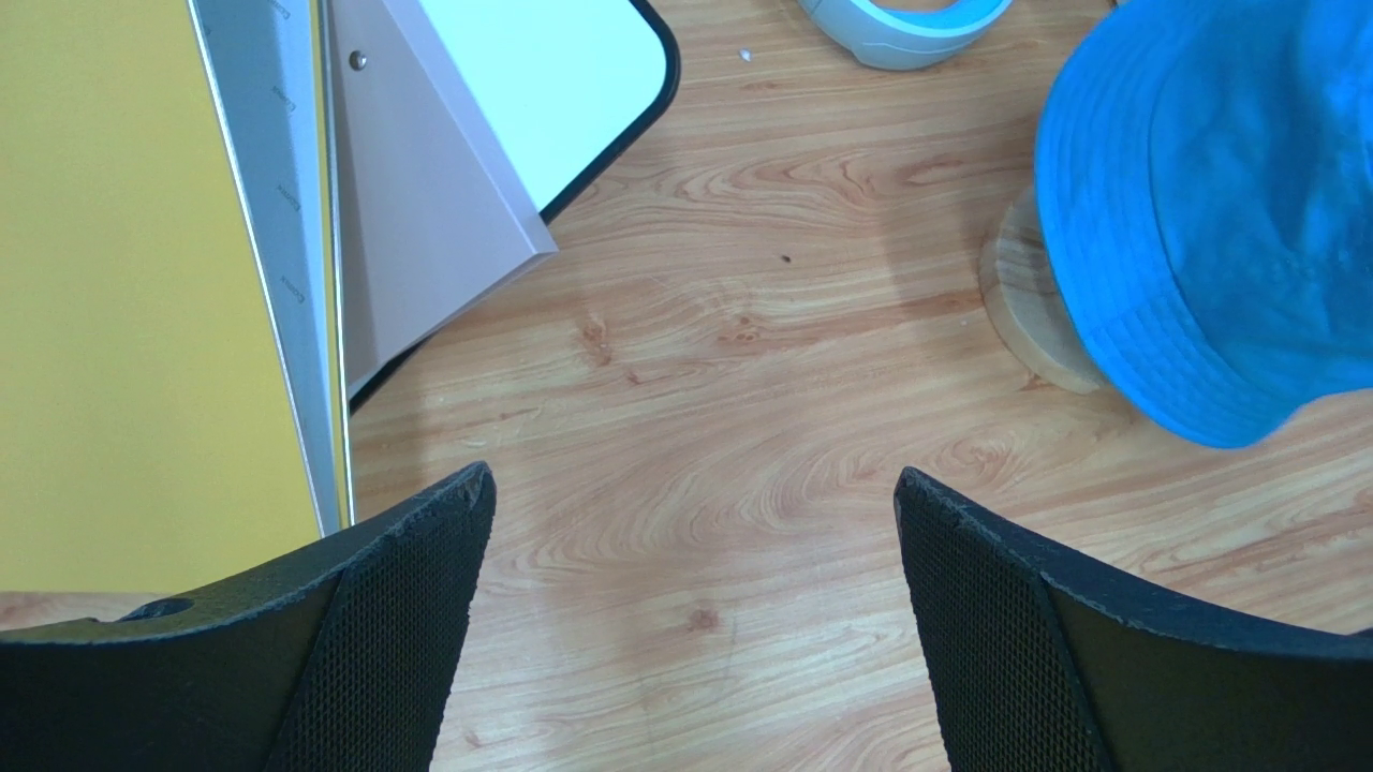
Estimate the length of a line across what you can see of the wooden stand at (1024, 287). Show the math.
Actual size ≈ 11.5 cm
Edge pixels: (1000, 222), (1063, 388)
Size in the image = √((1063 − 1000)² + (388 − 222)²) = 178 px
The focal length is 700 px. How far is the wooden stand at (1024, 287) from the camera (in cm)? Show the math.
Depth = focal length × actual size / size in the image = 700 × 11.5 / 178 = 45.2 cm
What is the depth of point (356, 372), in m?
0.325
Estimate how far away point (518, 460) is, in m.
0.391
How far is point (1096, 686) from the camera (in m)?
0.074
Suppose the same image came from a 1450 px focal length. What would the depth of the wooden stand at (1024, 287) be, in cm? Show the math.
Depth = focal length × actual size / size in the image = 1450 × 11.5 / 178 = 93.7 cm
